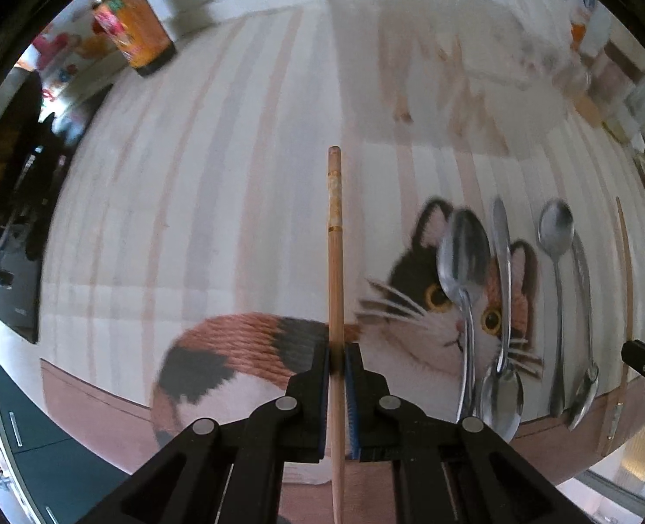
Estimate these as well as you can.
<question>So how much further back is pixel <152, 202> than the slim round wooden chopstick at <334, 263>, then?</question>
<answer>~1.9 in</answer>
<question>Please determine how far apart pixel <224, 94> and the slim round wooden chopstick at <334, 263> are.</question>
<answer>~7.8 in</answer>
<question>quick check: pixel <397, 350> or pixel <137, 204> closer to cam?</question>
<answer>pixel <397, 350></answer>
